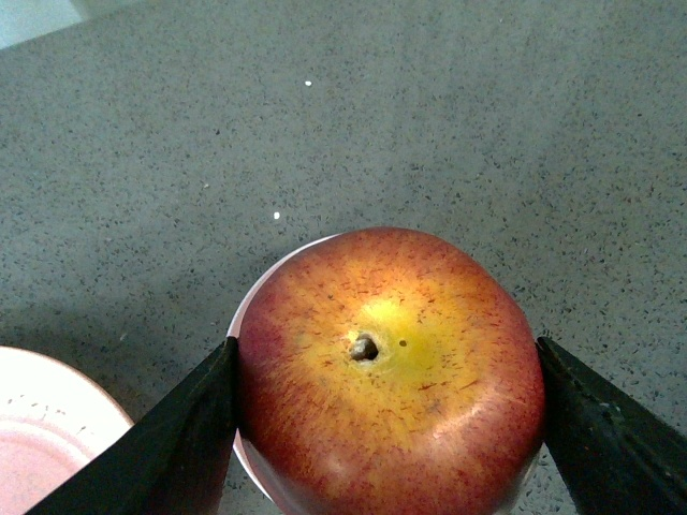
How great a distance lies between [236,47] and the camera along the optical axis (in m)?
0.34

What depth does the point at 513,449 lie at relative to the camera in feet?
0.26

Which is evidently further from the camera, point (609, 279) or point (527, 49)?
point (527, 49)

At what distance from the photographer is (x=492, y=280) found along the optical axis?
96mm

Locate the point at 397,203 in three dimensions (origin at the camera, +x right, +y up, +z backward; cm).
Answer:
(3.4, 3.7, -26.4)

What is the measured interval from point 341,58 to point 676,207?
0.812 feet

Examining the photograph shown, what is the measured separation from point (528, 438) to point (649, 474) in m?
0.02

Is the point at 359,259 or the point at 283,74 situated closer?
the point at 359,259

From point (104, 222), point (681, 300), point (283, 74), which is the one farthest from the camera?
point (283, 74)

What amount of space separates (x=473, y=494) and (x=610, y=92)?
327 mm

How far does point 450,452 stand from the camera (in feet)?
0.24

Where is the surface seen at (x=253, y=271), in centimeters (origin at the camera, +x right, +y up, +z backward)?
(-5.1, -0.5, -24.5)

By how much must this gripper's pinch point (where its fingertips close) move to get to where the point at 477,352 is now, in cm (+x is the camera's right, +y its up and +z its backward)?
(1.7, 0.4, 1.9)

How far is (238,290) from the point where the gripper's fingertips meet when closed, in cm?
15.3

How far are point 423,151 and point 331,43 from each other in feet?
0.42

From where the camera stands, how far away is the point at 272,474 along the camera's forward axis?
8.3 cm

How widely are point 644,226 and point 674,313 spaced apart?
0.05 meters

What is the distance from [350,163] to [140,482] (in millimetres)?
242

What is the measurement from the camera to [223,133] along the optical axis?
29.5 cm

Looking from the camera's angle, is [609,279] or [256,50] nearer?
[609,279]

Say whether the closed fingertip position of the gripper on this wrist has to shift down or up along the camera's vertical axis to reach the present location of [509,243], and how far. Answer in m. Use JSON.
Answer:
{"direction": "up", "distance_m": 0.033}

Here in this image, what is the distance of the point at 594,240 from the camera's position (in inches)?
9.77

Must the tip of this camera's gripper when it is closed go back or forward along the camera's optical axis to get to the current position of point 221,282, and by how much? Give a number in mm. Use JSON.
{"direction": "forward", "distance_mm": 140}

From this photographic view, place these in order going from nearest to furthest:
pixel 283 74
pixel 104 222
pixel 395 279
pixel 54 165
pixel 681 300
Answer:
pixel 395 279 < pixel 681 300 < pixel 104 222 < pixel 54 165 < pixel 283 74

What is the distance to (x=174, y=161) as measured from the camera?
11.21 inches

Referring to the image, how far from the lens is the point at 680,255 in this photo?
0.24 m

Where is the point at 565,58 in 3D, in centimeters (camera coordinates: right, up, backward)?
(16.8, 15.5, -32.1)
